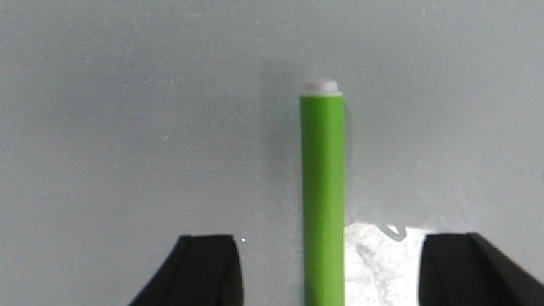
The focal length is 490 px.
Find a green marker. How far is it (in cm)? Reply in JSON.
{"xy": [322, 100], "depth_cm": 17.1}
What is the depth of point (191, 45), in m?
0.183
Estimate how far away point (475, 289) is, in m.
0.092
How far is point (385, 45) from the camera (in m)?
0.185
